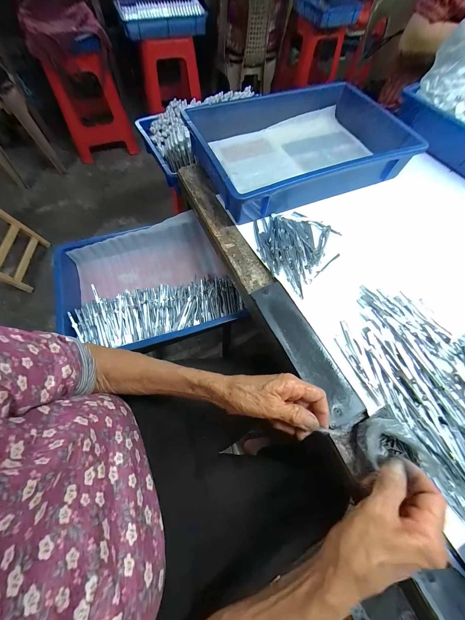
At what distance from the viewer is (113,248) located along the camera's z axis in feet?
1.883

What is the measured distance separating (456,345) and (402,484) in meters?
0.249

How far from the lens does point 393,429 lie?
0.271 m

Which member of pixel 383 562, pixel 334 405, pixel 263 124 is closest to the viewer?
pixel 383 562

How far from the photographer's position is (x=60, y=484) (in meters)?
0.195

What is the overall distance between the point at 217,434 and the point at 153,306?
0.277 metres

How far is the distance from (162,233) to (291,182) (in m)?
0.339

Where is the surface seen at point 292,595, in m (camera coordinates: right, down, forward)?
(0.051, 0.247, 0.203)

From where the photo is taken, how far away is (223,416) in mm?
410

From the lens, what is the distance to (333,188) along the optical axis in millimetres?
455

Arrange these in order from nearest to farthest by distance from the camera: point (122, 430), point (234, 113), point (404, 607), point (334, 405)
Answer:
1. point (122, 430)
2. point (334, 405)
3. point (234, 113)
4. point (404, 607)

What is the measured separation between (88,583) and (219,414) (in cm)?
25.3

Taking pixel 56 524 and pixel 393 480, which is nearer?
pixel 56 524

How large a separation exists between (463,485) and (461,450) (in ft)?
0.124

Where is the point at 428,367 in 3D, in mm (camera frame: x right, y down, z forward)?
(269, 78, 320)

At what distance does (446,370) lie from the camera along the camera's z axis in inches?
12.73

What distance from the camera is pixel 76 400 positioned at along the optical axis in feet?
0.883

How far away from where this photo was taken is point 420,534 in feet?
0.607

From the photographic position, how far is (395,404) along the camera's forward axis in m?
0.314

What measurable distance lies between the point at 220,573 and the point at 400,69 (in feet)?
5.169

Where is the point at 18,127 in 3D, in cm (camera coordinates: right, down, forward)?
(-156.9, -133.7, 163.8)

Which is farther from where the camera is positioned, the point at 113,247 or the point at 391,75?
the point at 391,75

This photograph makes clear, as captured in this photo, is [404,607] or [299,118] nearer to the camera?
[299,118]
